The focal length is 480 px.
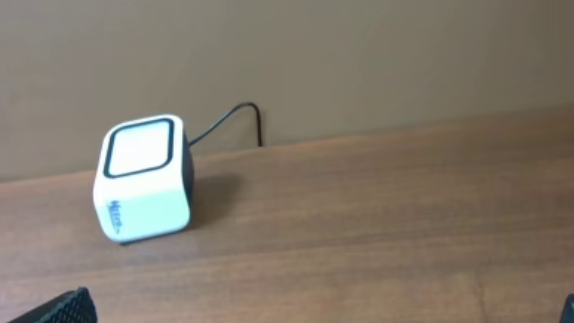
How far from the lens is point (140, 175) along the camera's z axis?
0.49m

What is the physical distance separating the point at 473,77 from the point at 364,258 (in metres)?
0.31

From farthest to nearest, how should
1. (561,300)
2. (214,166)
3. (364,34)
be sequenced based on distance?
1. (214,166)
2. (364,34)
3. (561,300)

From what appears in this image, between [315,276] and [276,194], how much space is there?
149 mm

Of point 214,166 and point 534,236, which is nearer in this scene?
point 534,236

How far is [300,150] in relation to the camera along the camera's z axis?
623mm

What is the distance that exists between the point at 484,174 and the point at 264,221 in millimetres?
231

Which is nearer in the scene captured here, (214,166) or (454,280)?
(454,280)

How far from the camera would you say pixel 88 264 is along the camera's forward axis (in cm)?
48.7

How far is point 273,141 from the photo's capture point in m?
0.66

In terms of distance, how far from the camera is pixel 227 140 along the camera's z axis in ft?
2.18

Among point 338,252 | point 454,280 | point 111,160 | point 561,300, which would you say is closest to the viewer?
point 561,300

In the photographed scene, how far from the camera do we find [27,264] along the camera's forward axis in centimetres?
51.1

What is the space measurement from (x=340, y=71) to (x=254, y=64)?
10.9 centimetres

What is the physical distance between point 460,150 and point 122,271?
1.236 ft

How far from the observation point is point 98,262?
1.592ft

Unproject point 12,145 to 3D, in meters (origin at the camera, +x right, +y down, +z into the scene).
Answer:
(-0.385, -0.023, 0.708)

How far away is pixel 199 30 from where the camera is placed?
0.60 meters

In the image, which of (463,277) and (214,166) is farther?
(214,166)

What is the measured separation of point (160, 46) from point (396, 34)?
29.4cm

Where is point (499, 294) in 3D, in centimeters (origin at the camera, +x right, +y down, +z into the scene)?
(15.3, 9.6, 33.9)

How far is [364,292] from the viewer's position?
1.214ft

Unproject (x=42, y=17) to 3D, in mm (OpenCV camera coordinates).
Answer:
(-301, -180, 610)
